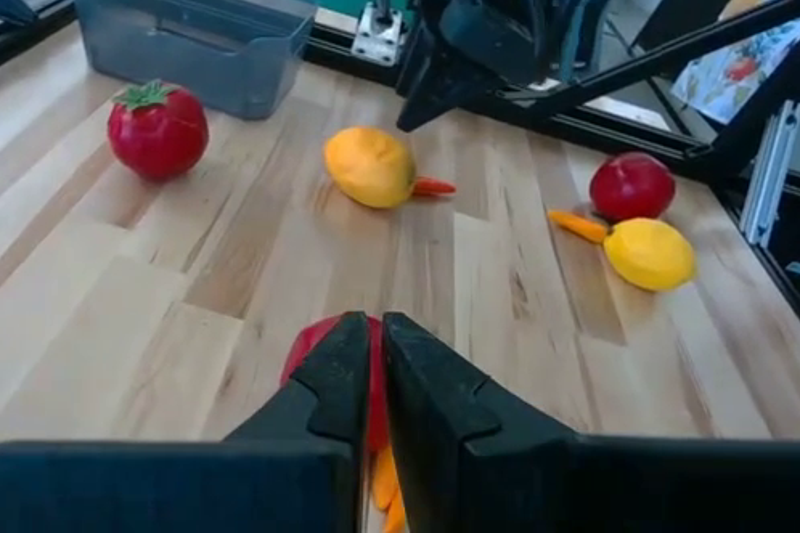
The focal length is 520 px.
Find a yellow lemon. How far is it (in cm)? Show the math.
Location: (651, 252)
Opposite edges: (648, 219), (648, 289)
Apparent size = 289 - 219 = 70 px
Actual size ≈ 5.6 cm
Distance = focal length · actual size / apparent size = 520 · 5.6 / 70 = 41.6 cm
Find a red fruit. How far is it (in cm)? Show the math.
Location: (158, 132)
Opposite edges: (109, 142), (205, 120)
Apparent size = √((205 - 109)² + (142 - 120)²) = 98 px
Actual size ≈ 6.6 cm
Distance = focal length · actual size / apparent size = 520 · 6.6 / 98 = 35.0 cm
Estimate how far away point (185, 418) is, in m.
0.26
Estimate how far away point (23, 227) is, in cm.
32.1
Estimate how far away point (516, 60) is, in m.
0.27
